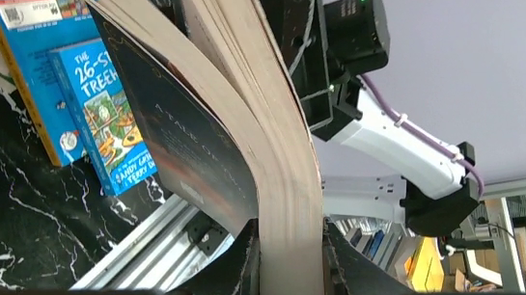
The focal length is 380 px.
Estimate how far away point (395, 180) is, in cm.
55.8
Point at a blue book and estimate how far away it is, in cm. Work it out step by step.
Pixel: (92, 88)
Edges: (73, 44), (132, 185)
Apparent size = sqrt((132 - 73)^2 + (185 - 44)^2) = 153 px
Real size ≈ 19.7 cm
Distance from the camera = focal length * real size / apparent size = 380 * 19.7 / 153 = 48.9 cm
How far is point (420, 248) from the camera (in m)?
0.874
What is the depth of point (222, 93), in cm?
12.9
